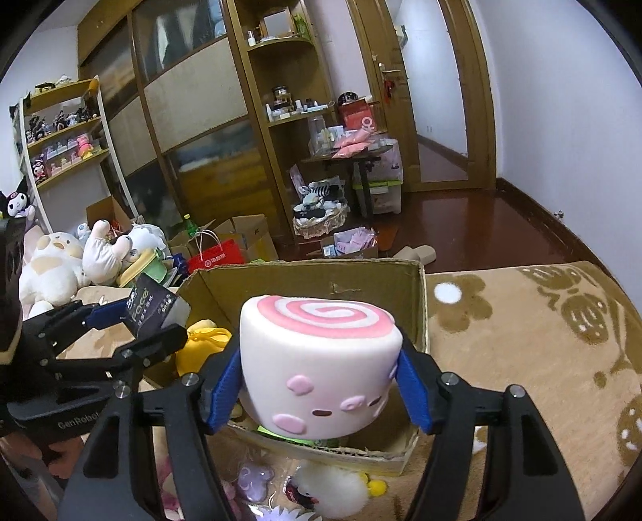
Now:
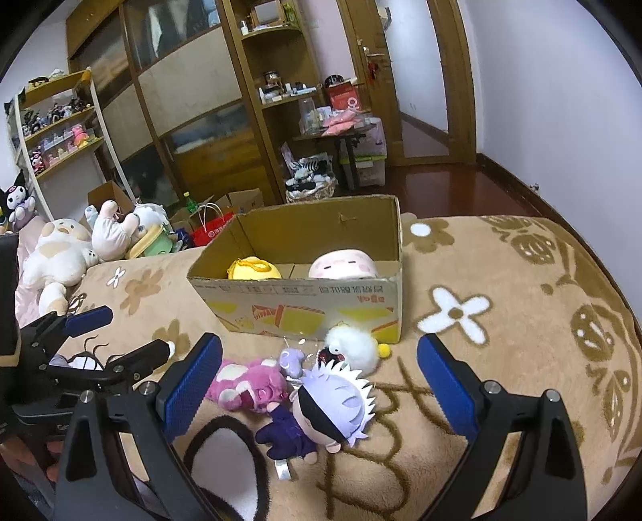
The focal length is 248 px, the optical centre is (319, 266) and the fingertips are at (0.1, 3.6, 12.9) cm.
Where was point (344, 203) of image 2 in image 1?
[340, 268]
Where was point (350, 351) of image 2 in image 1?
[326, 500]
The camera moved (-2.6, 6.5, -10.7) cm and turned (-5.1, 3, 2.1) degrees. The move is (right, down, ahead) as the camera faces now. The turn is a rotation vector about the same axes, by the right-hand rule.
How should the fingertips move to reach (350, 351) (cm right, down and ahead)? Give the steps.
Match in image 1: (326, 500)
Lens distortion: too large to triangulate
Depth ~ 23.3 cm
Right of the camera ~ 3.0 cm
Down from the camera ~ 8.4 cm
Offset = (right, down, depth) - fingertips = (3.0, 8.4, 23.3) - (0.1, 3.6, 12.9) = (2.9, 4.8, 10.4) cm
Between the fingers? no
